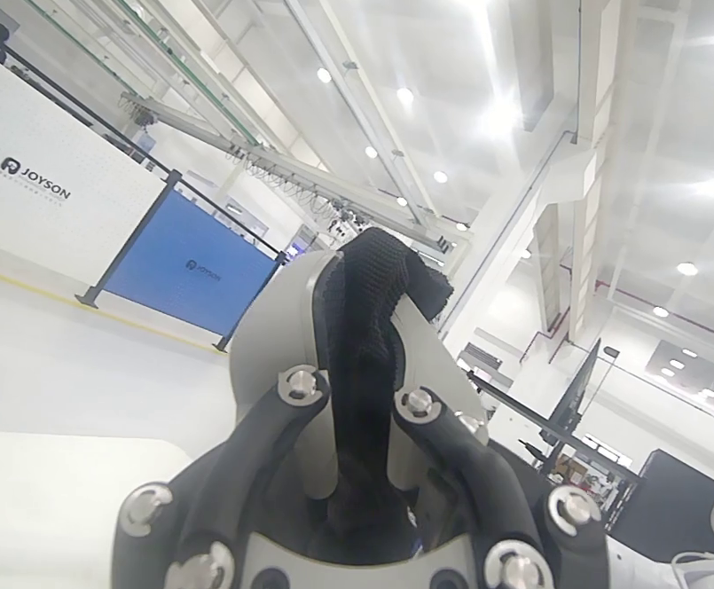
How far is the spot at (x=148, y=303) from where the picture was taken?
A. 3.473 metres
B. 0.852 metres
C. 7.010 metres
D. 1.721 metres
A
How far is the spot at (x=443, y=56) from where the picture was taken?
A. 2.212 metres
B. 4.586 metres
B
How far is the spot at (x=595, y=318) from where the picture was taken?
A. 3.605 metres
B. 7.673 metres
B
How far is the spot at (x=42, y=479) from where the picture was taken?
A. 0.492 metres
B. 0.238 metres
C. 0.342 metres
A
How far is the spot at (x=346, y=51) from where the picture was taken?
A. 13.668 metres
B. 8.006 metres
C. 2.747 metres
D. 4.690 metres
D
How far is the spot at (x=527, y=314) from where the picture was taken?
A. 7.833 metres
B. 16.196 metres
A
